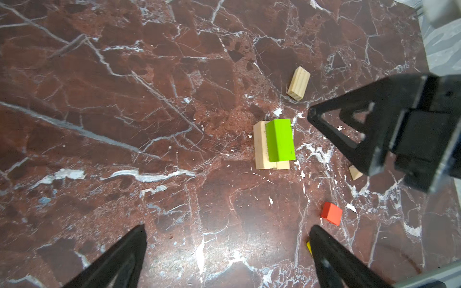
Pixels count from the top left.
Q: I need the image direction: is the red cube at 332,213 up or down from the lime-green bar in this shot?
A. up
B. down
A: B
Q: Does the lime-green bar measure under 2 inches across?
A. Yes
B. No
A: A
